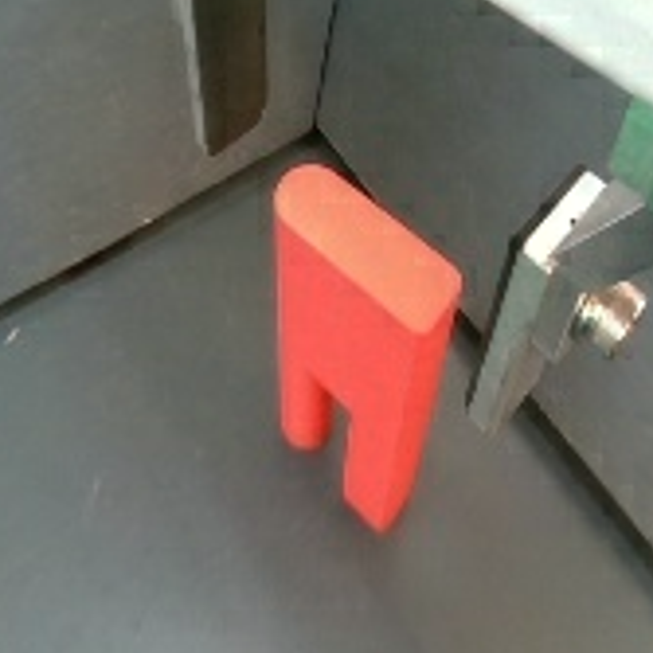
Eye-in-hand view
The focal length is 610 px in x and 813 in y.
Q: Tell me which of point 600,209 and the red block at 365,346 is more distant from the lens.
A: Seen from the camera, of point 600,209 and the red block at 365,346 the further one is the red block at 365,346.
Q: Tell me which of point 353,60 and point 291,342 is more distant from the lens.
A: Seen from the camera, of point 353,60 and point 291,342 the further one is point 353,60.
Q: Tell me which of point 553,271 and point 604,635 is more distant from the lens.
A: Seen from the camera, of point 553,271 and point 604,635 the further one is point 604,635.
